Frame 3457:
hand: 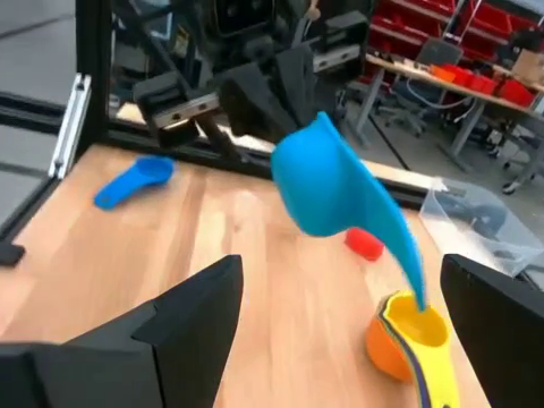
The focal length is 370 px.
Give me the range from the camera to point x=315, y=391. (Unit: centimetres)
34.2 cm
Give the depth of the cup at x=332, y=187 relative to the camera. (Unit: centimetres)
17.9 cm
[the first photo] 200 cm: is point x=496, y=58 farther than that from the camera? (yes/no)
yes
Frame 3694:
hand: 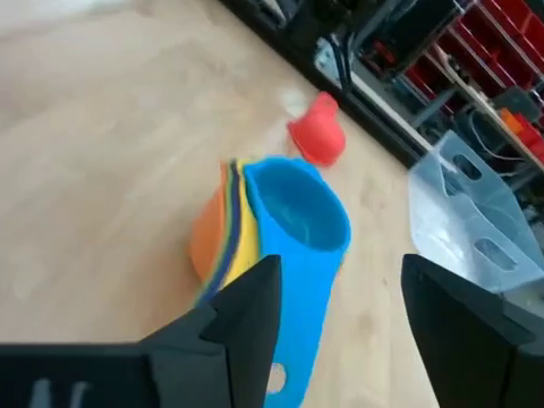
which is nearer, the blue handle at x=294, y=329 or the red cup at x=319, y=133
the blue handle
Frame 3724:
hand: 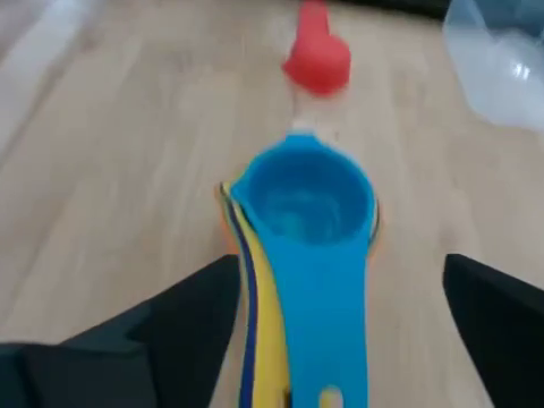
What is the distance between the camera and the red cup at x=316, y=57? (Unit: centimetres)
31.0 cm
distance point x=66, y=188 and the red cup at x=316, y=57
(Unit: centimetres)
21.3 cm
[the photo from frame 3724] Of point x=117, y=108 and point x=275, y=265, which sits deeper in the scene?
point x=117, y=108
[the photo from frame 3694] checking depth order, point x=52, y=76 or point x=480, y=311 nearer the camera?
point x=480, y=311
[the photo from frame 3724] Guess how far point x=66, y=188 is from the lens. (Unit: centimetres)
24.0 cm
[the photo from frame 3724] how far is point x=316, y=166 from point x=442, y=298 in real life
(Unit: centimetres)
11.6 cm
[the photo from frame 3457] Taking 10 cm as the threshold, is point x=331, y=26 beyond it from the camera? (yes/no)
yes
